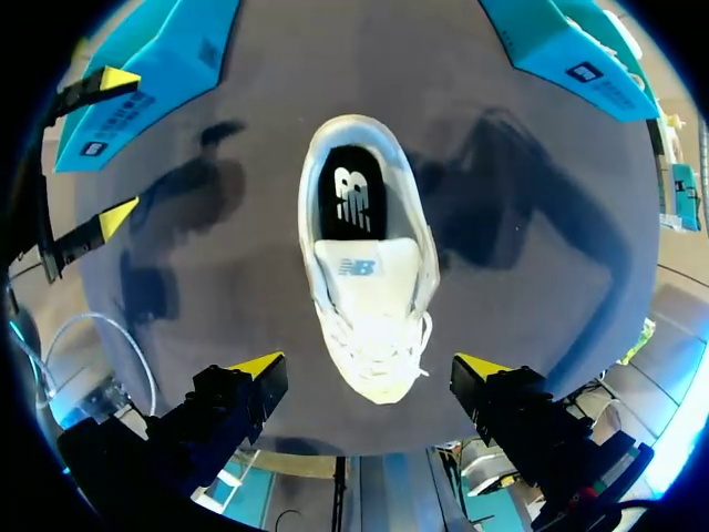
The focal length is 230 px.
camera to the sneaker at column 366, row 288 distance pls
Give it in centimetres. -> 15.2 centimetres
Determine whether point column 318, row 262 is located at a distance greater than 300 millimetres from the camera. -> no
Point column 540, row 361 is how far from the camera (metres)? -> 0.312 metres
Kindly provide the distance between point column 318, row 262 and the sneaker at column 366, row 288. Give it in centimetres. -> 3.6 centimetres
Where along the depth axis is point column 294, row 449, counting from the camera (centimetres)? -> 34.2 centimetres
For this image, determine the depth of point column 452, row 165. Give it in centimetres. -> 22.9 centimetres
